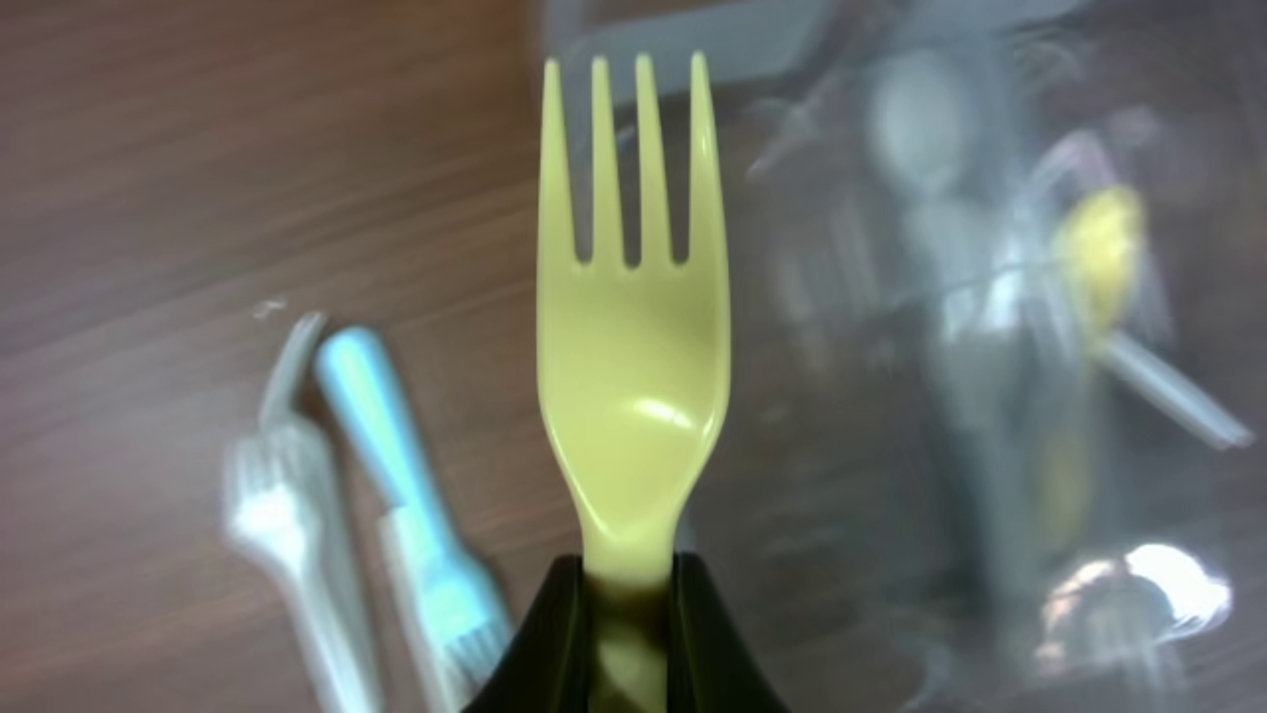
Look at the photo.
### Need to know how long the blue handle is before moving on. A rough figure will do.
4 in

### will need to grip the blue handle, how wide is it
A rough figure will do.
1 in

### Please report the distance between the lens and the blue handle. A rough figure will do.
11 in

